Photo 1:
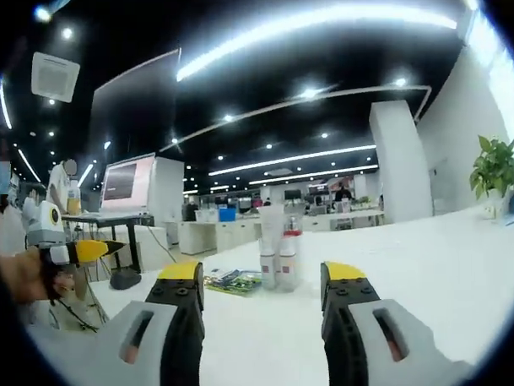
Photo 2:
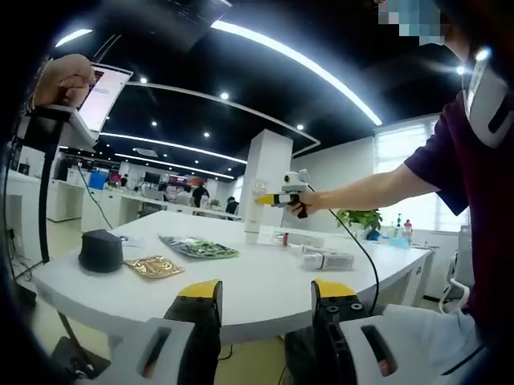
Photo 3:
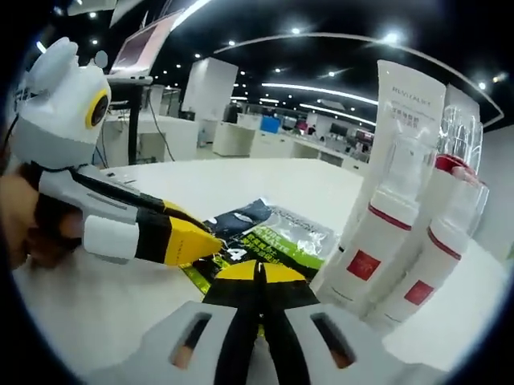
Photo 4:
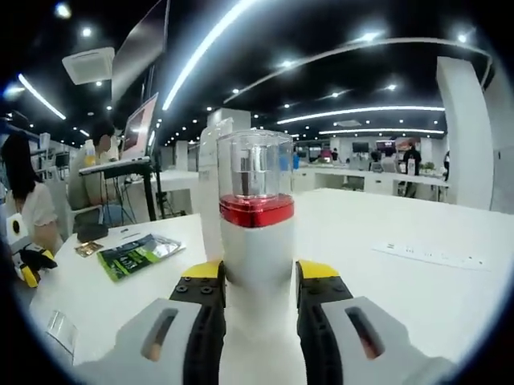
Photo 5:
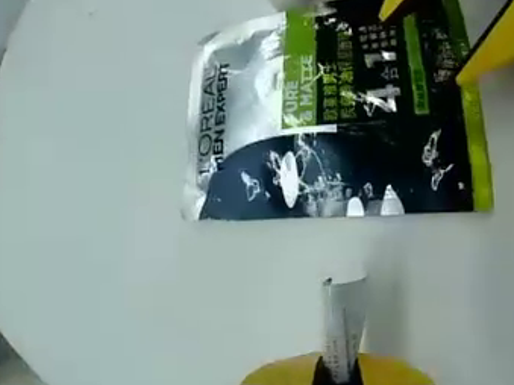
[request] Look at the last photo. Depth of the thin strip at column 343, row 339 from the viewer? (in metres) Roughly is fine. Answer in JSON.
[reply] {"estimate_m": 0.1}
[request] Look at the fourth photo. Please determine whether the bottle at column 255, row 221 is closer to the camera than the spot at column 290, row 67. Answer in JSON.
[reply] {"estimate": true}
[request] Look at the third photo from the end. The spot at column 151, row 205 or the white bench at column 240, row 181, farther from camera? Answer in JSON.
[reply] {"estimate": "white bench at column 240, row 181"}
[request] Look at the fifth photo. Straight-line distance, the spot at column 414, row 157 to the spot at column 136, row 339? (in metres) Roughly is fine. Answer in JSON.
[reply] {"estimate_m": 0.2}
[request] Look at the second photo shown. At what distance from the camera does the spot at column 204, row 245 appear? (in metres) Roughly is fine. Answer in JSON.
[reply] {"estimate_m": 0.3}
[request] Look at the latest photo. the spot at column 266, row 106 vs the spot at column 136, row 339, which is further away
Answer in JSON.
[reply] {"estimate": "spot at column 136, row 339"}
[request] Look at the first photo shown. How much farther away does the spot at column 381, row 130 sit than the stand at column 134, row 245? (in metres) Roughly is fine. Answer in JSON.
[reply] {"estimate_m": 1.4}
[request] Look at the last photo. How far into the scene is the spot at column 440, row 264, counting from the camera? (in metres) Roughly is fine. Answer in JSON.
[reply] {"estimate_m": 0.1}
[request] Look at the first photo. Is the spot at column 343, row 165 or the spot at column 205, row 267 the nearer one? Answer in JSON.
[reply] {"estimate": "spot at column 205, row 267"}
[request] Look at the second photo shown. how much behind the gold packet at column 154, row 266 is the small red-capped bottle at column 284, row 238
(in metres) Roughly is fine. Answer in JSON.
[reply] {"estimate_m": 0.4}
